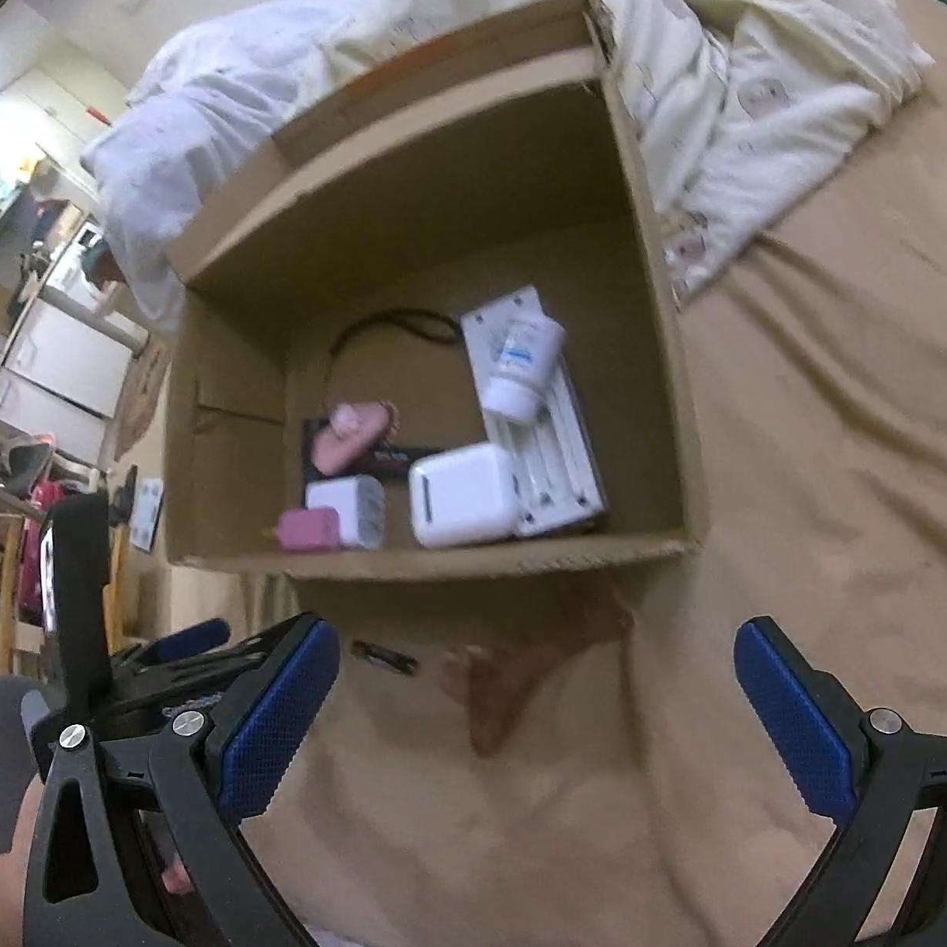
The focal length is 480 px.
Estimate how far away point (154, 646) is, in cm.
18.9
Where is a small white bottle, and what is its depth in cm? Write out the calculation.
Pixel: (525, 365)
Edge pixels: (503, 417), (545, 315)
Span in pixels = sqrt((545 - 503)^2 + (417 - 315)^2) = 110 px
Physical span ≈ 4.9 cm
Distance from the camera = focal length * physical span / span in pixels = 480 * 4.9 / 110 = 21.4 cm
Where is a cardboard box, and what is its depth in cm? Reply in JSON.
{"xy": [473, 169], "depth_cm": 18.9}
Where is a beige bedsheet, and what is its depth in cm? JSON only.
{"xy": [934, 498], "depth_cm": 16.3}
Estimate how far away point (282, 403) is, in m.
0.31
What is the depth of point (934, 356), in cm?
17.5
